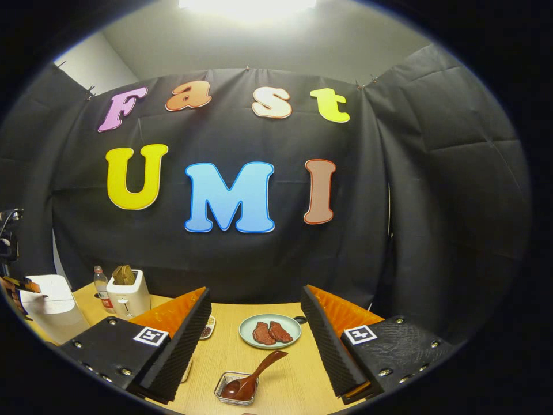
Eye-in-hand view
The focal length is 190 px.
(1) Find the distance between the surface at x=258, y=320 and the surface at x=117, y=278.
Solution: They're about 51 cm apart.
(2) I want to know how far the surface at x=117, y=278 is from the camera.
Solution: The depth is 40 cm.
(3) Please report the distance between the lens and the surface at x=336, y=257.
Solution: I'd say 78 cm.
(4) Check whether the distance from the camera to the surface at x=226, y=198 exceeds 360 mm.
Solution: Yes
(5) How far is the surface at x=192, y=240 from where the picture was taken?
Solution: 64 cm, roughly.
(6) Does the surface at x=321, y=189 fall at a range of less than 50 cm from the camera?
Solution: No
